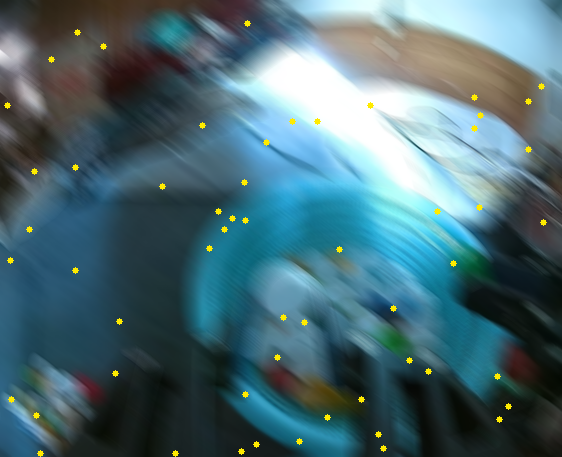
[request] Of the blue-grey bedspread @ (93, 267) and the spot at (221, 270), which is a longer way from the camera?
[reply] the blue-grey bedspread @ (93, 267)
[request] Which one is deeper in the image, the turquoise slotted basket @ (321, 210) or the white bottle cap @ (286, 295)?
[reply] the turquoise slotted basket
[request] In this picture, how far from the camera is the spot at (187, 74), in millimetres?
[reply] ~1277 mm
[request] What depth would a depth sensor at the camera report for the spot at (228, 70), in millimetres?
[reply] ~1204 mm
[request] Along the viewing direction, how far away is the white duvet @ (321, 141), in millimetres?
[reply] ~454 mm
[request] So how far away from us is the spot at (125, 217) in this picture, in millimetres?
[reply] ~446 mm
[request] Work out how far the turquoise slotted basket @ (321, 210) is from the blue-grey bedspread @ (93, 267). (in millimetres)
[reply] ~434 mm
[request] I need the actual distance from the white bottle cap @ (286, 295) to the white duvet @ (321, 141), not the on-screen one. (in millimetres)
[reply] ~411 mm
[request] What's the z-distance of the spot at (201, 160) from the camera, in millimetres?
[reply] ~524 mm
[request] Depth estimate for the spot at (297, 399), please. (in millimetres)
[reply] ~173 mm
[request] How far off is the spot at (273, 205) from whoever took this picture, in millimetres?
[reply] ~316 mm
